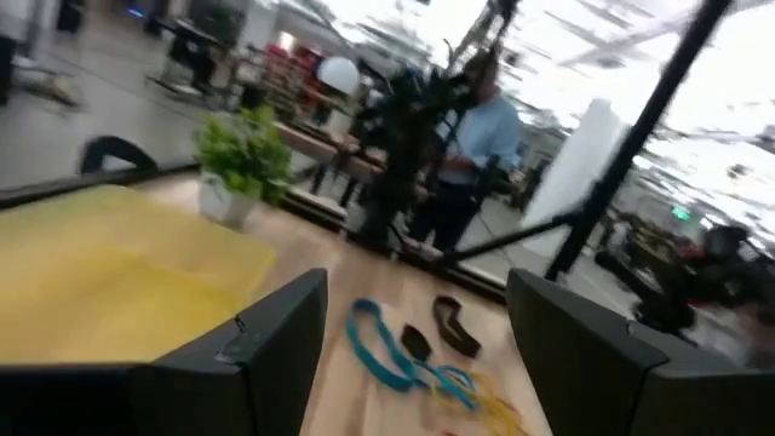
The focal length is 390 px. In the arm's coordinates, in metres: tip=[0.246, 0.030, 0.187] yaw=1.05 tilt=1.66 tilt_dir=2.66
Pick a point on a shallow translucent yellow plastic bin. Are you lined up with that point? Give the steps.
Shallow translucent yellow plastic bin: at (127, 274)
Where the gripper would land, going straight down: below the image
Error right in the image ≈ -0.211 m
Error up in the image ≈ 0.262 m
Image right, in the arm's axes = (cos(yaw), sin(yaw)) = (cos(1.05), sin(1.05)) = (0.498, 0.867)
Image up, in the arm's axes = (-sin(yaw), cos(yaw)) = (-0.867, 0.498)
Move = error right × image right + error up × image up = -0.211 × (0.498, 0.867) + 0.262 × (-0.867, 0.498) = (-0.332, -0.052) m
Goal = tip + move = (0.246, 0.030) + (-0.332, -0.052) = (-0.086, -0.022) m
Length of the move = √((-0.332)² + (-0.052)²) = 0.336 m
Lined up (within 0.02 m)? 0.336 ≥ 0.02, so no
